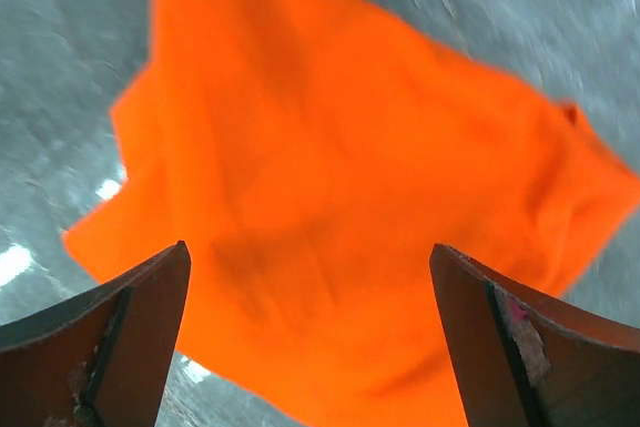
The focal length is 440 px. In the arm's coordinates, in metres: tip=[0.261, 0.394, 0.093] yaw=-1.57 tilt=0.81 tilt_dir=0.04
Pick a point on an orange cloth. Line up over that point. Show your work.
Orange cloth: at (303, 139)
Going straight down, the gripper lands at: (313, 237)
Error right in the image ≈ -0.004 m
Error up in the image ≈ 0.043 m
Image right, in the arm's axes = (cos(yaw), sin(yaw)) = (cos(-1.57), sin(-1.57)) = (0.001, -1.000)
Image up, in the arm's axes = (-sin(yaw), cos(yaw)) = (1.000, 0.001)
Move = error right × image right + error up × image up = -0.004 × (0.001, -1.000) + 0.043 × (1.000, 0.001) = (0.043, 0.004) m
Target = tip + move = (0.261, 0.394) + (0.043, 0.004) = (0.304, 0.398) m
Distance to move = √(0.043² + 0.004²) = 0.043 m
Already lined up (within 0.02 m)? 0.043 ≥ 0.02, so no
